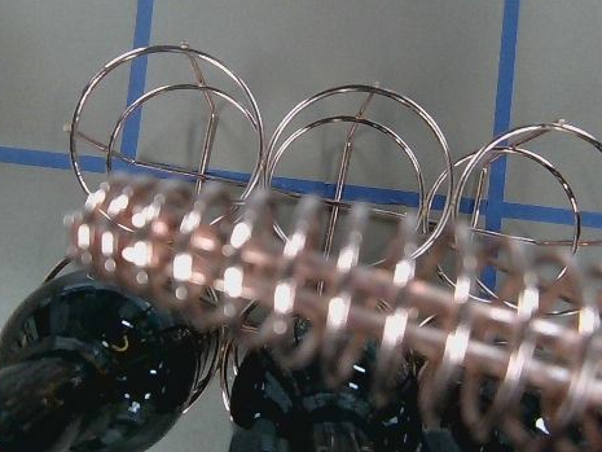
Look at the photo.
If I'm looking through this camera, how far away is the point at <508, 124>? Approx. 15.1 inches
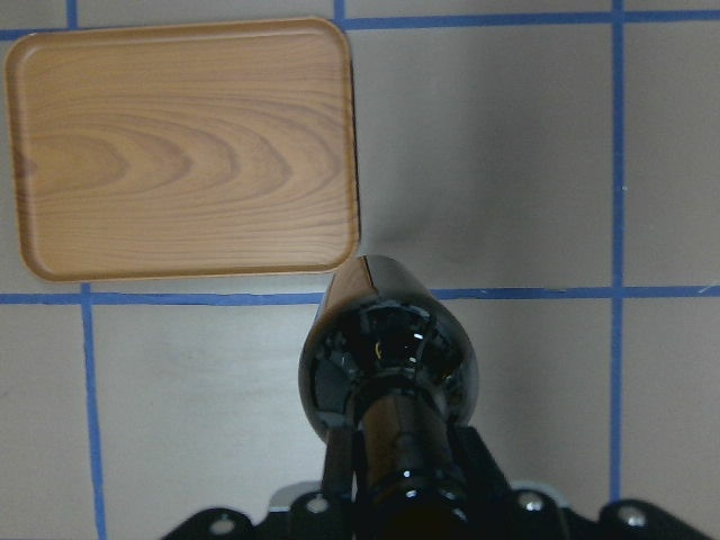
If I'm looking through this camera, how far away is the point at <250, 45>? Approx. 18.1 inches
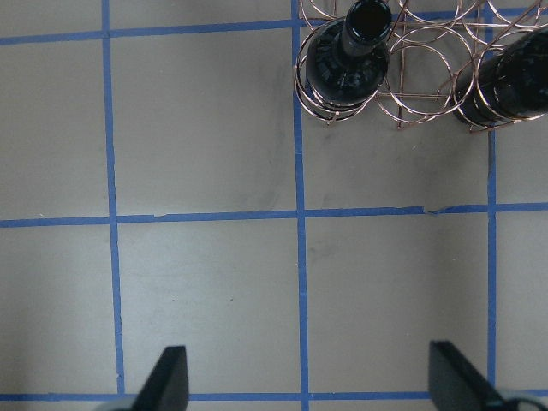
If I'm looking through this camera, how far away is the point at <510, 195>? Approx. 19.2 inches
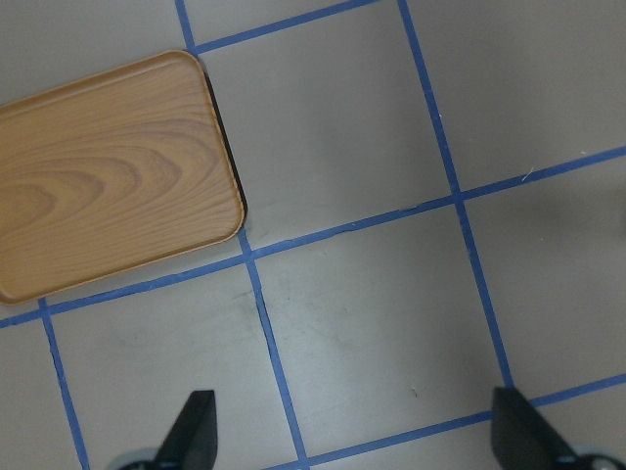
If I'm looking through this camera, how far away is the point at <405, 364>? Approx. 19.7 inches
